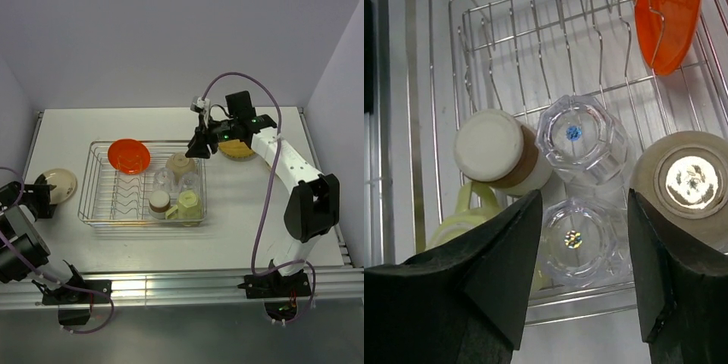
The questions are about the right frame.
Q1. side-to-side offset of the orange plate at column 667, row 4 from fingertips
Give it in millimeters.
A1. It comes to 71 millimeters right.

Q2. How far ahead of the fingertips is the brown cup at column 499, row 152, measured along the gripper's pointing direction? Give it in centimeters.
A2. 10.2 centimeters ahead.

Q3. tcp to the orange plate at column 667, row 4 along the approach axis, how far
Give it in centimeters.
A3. Something like 22.8 centimeters.

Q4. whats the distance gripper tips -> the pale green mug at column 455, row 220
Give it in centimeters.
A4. Approximately 14.5 centimeters.

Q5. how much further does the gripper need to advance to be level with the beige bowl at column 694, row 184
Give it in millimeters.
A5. Around 73 millimeters to go.

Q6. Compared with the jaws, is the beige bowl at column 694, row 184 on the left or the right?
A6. My answer: right.

